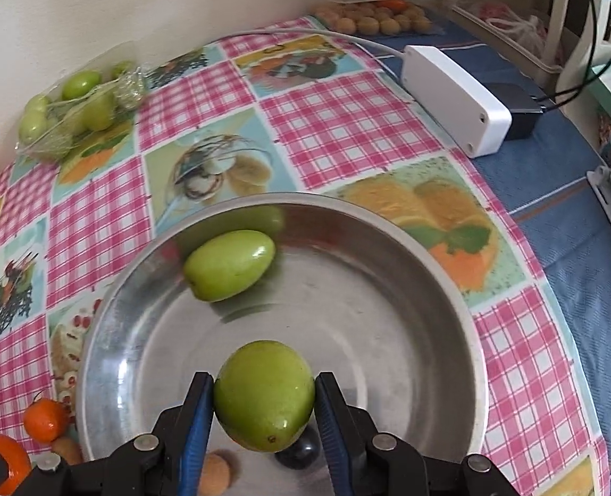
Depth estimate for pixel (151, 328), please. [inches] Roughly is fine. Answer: 8
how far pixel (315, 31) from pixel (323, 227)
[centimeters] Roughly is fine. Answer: 30
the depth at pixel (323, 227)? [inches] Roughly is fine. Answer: 8
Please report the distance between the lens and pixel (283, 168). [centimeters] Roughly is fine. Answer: 25
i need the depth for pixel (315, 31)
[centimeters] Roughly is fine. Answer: 34
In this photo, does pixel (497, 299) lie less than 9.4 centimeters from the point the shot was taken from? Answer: No
